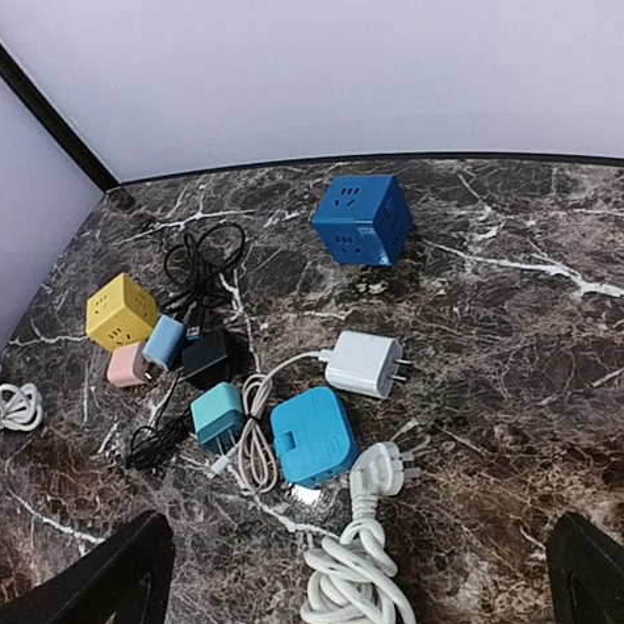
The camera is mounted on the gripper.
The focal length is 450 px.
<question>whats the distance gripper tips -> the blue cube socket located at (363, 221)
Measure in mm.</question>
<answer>approximately 284 mm</answer>
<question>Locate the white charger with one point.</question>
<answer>(364, 363)</answer>
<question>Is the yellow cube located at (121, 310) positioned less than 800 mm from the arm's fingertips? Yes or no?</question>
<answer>yes</answer>
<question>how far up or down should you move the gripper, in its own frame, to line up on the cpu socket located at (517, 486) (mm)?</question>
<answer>no cpu socket in view</answer>
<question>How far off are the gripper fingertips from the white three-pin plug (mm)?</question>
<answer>approximately 175 mm</answer>
